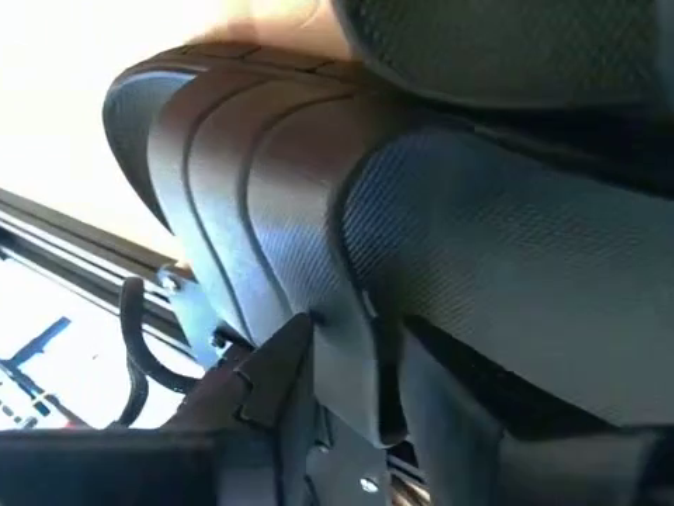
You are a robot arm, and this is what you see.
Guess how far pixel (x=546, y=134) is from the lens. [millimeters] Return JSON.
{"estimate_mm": 108}

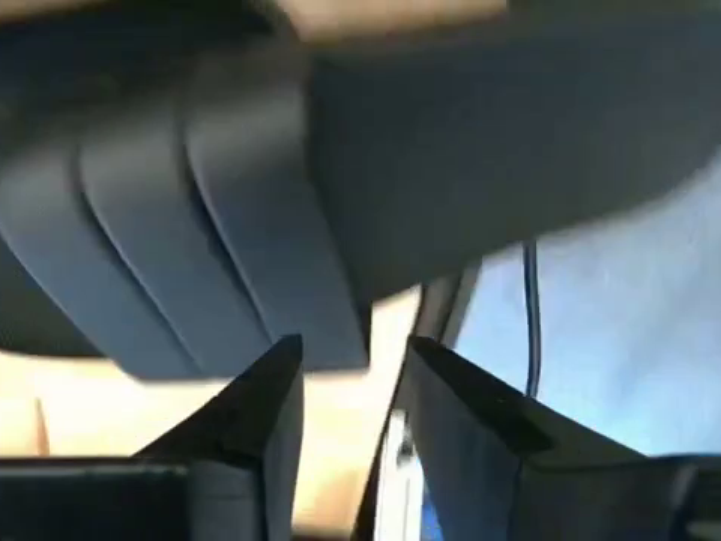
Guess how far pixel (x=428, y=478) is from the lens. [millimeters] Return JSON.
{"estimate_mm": 90}

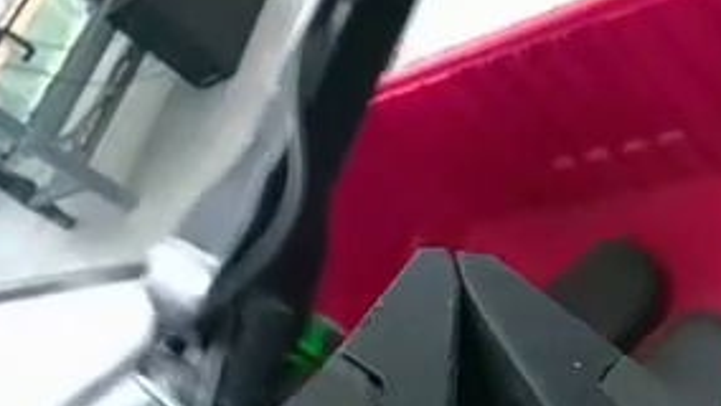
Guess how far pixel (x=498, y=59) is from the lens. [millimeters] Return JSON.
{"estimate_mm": 593}

